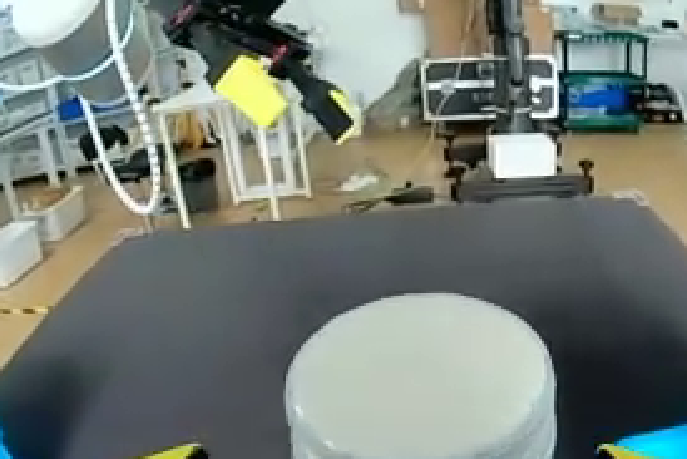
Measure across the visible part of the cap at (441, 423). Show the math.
True span ≈ 3.6 cm
Opposite edges: (292, 430), (553, 419)
Span in the image = √((553 − 292)² + (430 − 419)²) = 261 px
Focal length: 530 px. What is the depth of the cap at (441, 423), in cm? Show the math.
Depth = focal length × true span / span in the image = 530 × 3.6 / 261 = 7.3 cm
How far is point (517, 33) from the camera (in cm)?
222.8
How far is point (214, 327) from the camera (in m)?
0.437
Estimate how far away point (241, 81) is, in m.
0.271
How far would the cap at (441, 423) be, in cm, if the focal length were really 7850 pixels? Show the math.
Depth = focal length × true span / span in the image = 7850 × 3.6 / 261 = 108.3 cm
